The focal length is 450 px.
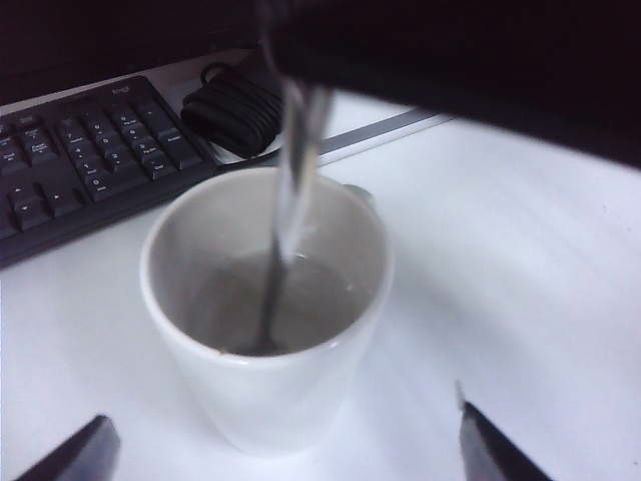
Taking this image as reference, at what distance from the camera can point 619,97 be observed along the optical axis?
0.244 ft

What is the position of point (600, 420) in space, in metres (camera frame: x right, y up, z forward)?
(0.147, -0.097, 0.248)

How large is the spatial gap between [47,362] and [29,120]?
0.186 meters

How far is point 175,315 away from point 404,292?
170 mm

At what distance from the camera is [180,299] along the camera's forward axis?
168mm

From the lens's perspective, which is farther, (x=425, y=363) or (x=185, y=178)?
(x=185, y=178)

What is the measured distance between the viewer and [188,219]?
0.166m

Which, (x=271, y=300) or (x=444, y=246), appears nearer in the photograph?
(x=271, y=300)

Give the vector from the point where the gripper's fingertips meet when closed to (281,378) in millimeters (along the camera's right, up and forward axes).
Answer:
(-5, -3, 42)

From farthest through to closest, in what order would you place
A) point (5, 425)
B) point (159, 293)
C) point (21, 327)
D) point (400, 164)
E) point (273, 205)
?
point (400, 164)
point (21, 327)
point (5, 425)
point (273, 205)
point (159, 293)

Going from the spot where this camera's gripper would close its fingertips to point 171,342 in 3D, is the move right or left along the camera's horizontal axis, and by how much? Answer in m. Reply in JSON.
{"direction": "left", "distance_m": 0.037}

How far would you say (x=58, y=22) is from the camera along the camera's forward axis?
0.243 m

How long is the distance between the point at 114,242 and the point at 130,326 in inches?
2.59

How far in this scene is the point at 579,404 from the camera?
0.830 feet

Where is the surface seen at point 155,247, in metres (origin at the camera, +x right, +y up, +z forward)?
(-0.058, -0.002, 0.152)

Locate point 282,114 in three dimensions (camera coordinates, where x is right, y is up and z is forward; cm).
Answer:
(-3.6, 9.9, 35.6)

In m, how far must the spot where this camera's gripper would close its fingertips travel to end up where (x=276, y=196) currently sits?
0.088

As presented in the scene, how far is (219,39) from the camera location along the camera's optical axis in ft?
0.979

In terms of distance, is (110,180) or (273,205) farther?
(110,180)

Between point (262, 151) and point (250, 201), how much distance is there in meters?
0.185

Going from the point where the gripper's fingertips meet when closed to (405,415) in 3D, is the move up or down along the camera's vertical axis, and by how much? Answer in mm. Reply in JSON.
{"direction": "down", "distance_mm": 54}

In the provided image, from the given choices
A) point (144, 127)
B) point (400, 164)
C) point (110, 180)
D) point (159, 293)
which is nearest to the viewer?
point (159, 293)

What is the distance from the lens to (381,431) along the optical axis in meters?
0.237

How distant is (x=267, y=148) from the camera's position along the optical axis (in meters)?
0.359

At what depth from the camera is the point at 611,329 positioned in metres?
0.285

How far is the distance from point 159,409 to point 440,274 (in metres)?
0.187

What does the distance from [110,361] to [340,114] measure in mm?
269
